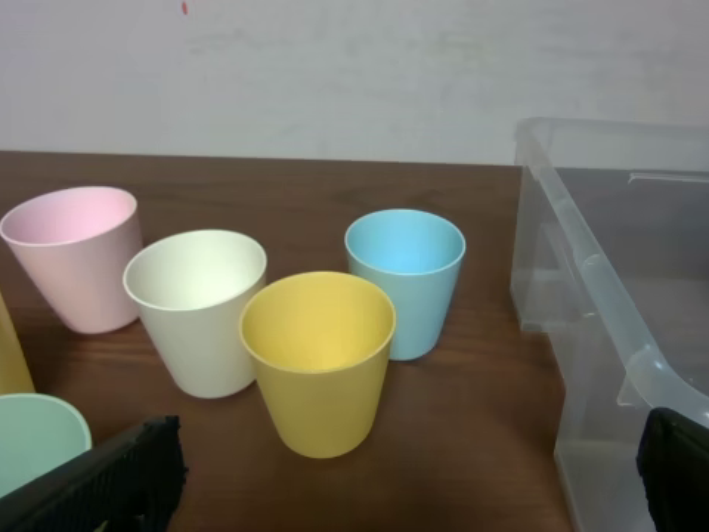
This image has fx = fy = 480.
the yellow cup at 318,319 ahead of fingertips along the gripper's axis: 17 centimetres
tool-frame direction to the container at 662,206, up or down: down
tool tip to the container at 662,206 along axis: 29 centimetres
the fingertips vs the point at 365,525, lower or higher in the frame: higher
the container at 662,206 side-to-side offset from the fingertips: 20 centimetres to the right
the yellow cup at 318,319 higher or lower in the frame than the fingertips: higher
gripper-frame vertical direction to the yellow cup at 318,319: down
